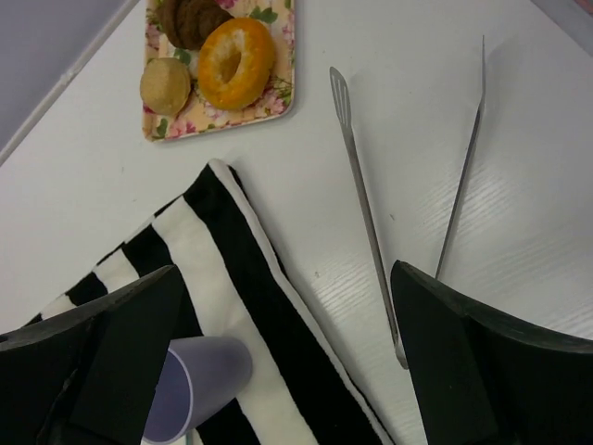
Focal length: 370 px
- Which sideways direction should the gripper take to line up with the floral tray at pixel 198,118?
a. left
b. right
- a
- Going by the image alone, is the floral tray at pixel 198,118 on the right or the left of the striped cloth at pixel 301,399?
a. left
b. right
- a
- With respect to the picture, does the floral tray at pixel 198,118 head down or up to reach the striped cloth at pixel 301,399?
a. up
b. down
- b
